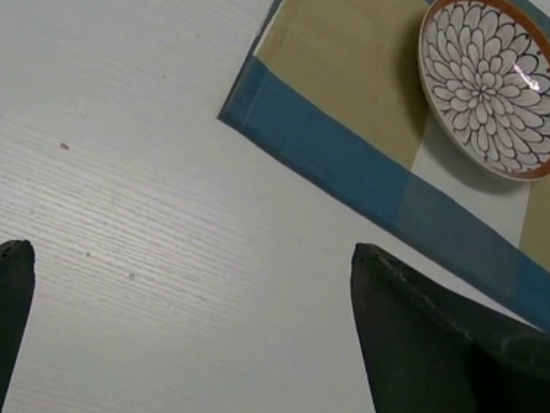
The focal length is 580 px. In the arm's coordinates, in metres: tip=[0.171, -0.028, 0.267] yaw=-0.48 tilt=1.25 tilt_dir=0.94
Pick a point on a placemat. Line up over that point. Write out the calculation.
Placemat: pixel (326, 95)
Going straight down, the gripper lands at: (39, 334)
Gap right in the image ≈ 0.226 m
Gap up in the image ≈ 0.216 m
Image right, in the arm's axes = (cos(yaw), sin(yaw)) = (cos(-0.48), sin(-0.48)) = (0.887, -0.462)
Image up, in the arm's axes = (-sin(yaw), cos(yaw)) = (0.462, 0.887)
Move = gap right × image right + gap up × image up = 0.226 × (0.887, -0.462) + 0.216 × (0.462, 0.887) = (0.300, 0.087) m
New position = tip + move = (0.171, -0.028) + (0.300, 0.087) = (0.471, 0.059) m
Distance to move = √(0.300² + 0.087²) = 0.312 m
Lined up to begin with (within 0.02 m)? 0.312 ≥ 0.02, so no
